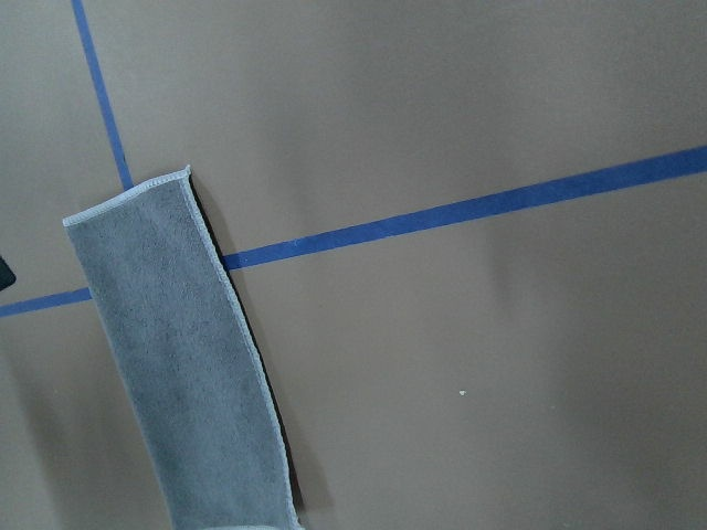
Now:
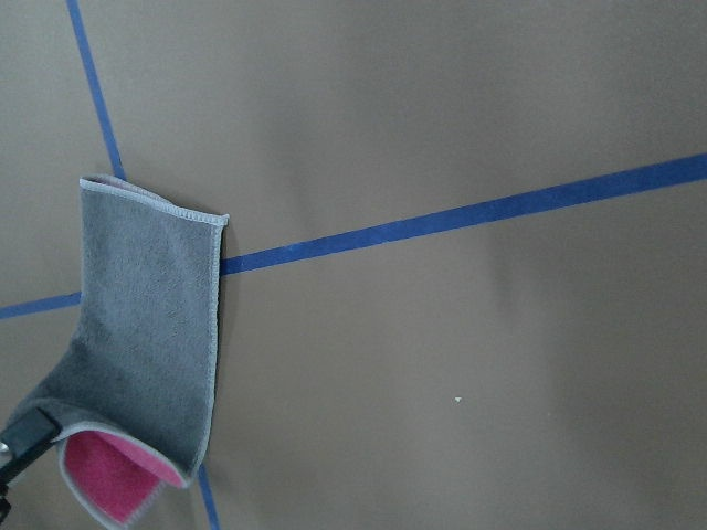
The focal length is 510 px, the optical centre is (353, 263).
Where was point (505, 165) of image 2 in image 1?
[509, 158]
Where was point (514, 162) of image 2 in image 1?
[518, 155]
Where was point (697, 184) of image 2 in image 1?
[701, 176]
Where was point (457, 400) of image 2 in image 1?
[462, 393]
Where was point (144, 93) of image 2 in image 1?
[147, 89]
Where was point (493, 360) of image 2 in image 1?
[497, 353]
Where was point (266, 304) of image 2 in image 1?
[270, 299]
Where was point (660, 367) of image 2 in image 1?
[664, 358]
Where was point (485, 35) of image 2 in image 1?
[489, 29]
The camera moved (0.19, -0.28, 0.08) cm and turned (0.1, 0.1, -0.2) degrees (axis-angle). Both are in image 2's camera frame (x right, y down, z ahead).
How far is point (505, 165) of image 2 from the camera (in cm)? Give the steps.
In image 1: (509, 158)
Lens distortion: small
With the camera's turn undone = (509, 158) rotated by (-0.1, -0.1, 0.2) degrees = (508, 160)
Disparity in y = 160 - 165 = -5 px, too small to triangulate
Estimated depth ≈ 23.7 cm
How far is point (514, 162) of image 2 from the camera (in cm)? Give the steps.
In image 1: (518, 155)
Lens distortion: small
With the camera's turn undone = (518, 155) rotated by (-0.1, -0.1, 0.2) degrees = (517, 157)
Disparity in y = 157 - 162 = -5 px, too small to triangulate
Estimated depth ≈ 23.5 cm
